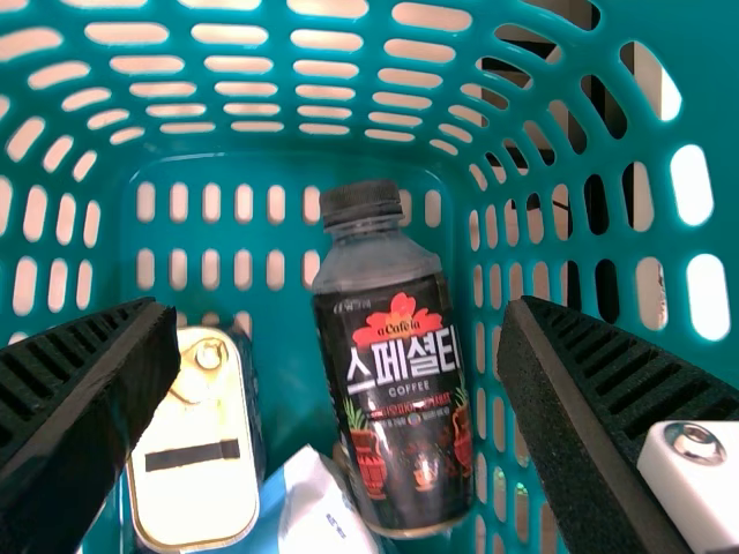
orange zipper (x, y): not in the image
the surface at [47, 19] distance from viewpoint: 14 cm
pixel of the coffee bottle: [398, 381]
